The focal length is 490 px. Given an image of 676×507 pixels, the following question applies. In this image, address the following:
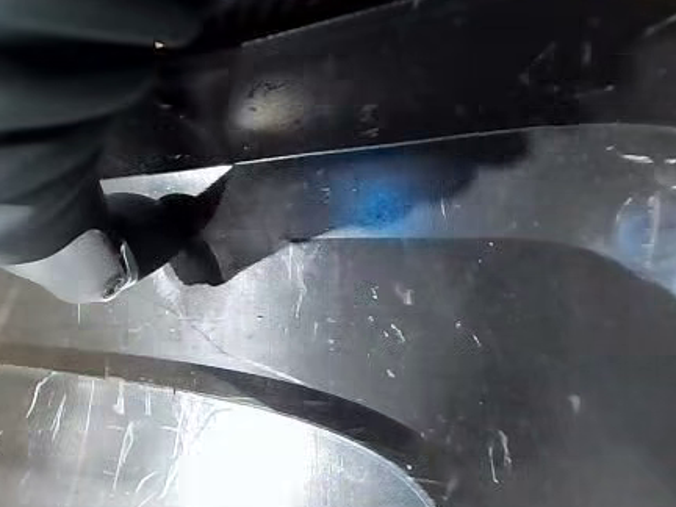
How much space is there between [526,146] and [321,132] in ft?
0.152

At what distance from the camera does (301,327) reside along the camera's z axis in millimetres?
124

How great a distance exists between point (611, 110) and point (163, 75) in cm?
9.5

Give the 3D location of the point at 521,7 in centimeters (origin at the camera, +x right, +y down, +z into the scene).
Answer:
(3.1, -4.3, 9.3)

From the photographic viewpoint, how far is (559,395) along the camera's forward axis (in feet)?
0.385

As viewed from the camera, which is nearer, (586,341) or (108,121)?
(108,121)

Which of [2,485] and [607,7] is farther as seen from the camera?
[2,485]

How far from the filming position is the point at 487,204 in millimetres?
122

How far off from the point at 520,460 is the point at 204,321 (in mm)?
81

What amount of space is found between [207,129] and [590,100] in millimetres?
83

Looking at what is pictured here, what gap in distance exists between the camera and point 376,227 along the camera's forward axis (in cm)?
12.3

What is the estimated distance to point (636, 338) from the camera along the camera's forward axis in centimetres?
11.6

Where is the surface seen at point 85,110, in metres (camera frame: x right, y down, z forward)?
(-0.033, -0.019, 0.061)

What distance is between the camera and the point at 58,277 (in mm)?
85

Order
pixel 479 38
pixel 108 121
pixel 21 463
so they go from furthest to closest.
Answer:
pixel 21 463 > pixel 479 38 > pixel 108 121

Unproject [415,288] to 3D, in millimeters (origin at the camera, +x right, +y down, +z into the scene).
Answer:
(18, 8, 123)

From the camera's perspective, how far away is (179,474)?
125 mm

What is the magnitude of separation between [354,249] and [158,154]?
56 millimetres

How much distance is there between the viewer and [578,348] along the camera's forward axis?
118 millimetres

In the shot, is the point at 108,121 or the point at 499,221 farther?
the point at 499,221

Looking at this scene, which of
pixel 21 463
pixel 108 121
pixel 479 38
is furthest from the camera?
pixel 21 463

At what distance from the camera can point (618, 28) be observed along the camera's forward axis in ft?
0.320

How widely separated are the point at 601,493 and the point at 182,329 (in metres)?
0.103
